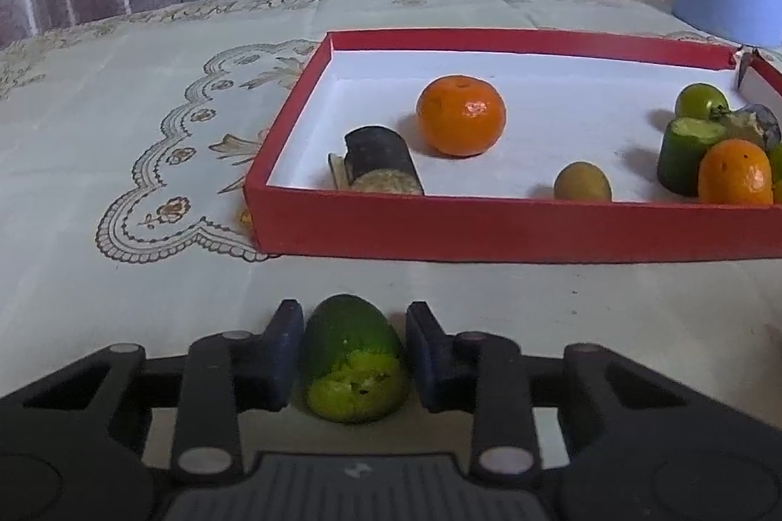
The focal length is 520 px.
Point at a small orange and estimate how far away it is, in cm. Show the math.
Position in the image: (460, 111)
Endpoints: (416, 116), (505, 116)
Apparent size = 505 - 416 = 89 px
True size ≈ 4.4 cm
Depth = focal length × true size / apparent size = 520 × 4.4 / 89 = 25.7 cm
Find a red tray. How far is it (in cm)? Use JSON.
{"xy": [545, 74], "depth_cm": 32.2}
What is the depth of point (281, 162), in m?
0.23
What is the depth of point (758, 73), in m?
0.28
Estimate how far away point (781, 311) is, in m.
0.15
